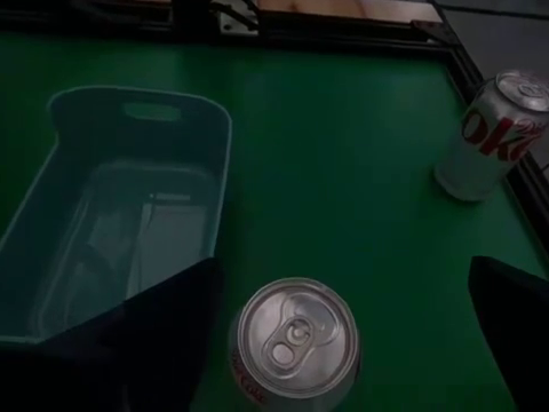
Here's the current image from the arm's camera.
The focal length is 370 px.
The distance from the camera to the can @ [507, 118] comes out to 0.318 meters.
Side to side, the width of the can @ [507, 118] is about 0.064 meters.
